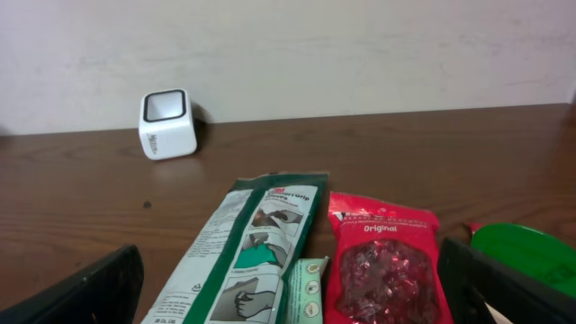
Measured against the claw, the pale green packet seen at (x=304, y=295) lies right.
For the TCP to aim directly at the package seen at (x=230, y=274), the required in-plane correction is 1.9 inches to the left and 4.8 inches down.
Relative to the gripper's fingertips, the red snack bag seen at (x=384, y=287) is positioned 3.2 inches to the right, 4.7 inches down and 3.9 inches forward.
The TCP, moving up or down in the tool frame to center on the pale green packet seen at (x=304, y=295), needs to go 5.0 inches down.
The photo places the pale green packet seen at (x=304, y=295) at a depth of 9.3 inches.
